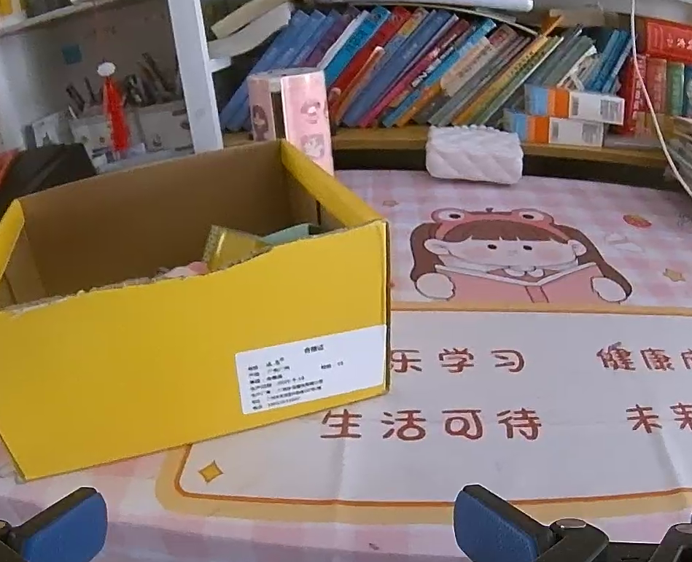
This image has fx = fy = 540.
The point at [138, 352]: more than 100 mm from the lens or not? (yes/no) yes
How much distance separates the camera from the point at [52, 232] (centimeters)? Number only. 41.1
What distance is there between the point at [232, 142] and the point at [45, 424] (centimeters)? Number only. 59.8
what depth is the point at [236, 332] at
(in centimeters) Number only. 27.8
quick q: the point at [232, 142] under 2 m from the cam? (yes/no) yes
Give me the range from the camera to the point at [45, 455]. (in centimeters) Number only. 26.8
